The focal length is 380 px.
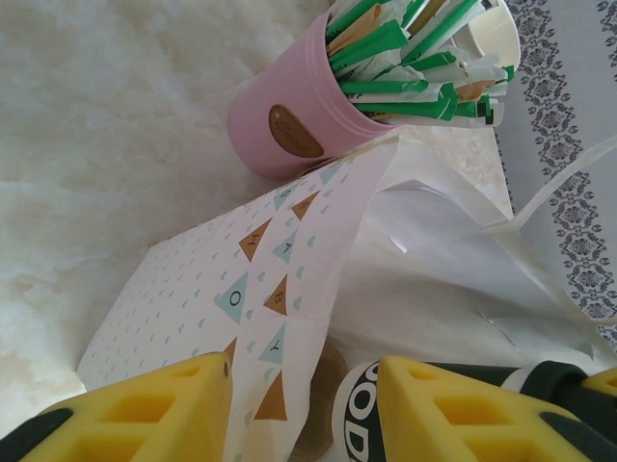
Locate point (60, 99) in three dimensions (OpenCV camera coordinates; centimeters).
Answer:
(-19.2, -10.7, 29.8)

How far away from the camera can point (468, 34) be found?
0.308 metres

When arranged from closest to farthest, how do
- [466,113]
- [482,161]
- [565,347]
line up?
[565,347]
[466,113]
[482,161]

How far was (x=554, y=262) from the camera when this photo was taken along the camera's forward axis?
71.7cm

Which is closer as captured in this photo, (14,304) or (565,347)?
(565,347)

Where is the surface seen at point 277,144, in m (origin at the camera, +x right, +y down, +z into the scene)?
(-0.022, -0.079, 0.336)

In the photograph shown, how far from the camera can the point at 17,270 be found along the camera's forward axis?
26.7 centimetres

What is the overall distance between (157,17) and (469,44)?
11.16 inches

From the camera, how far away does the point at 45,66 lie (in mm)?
296

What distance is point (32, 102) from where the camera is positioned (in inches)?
11.31

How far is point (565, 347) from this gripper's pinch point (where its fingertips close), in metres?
0.165

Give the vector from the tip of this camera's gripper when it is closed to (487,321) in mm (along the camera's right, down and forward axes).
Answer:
(102, 15, 116)

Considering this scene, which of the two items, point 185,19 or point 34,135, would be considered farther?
point 185,19

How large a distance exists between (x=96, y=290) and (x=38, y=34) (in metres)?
0.208

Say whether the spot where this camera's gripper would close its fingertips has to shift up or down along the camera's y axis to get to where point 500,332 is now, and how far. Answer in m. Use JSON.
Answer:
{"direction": "down", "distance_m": 0.020}

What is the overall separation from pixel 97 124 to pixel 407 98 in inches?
9.75

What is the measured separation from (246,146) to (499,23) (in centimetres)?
26.5

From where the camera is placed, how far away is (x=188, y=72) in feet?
1.200

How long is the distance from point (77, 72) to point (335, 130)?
21.8 centimetres

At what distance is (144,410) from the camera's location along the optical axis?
7.2 cm

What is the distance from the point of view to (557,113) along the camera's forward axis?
0.677 metres

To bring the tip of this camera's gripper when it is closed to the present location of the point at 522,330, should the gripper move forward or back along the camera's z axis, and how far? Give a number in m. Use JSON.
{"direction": "forward", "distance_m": 0.106}

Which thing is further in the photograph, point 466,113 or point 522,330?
point 466,113

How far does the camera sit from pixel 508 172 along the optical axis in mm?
759

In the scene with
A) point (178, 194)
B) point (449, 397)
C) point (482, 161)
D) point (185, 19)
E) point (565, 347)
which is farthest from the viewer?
point (482, 161)

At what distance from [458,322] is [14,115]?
34.1 centimetres

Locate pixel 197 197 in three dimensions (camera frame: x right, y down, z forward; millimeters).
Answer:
(-97, -34, 352)
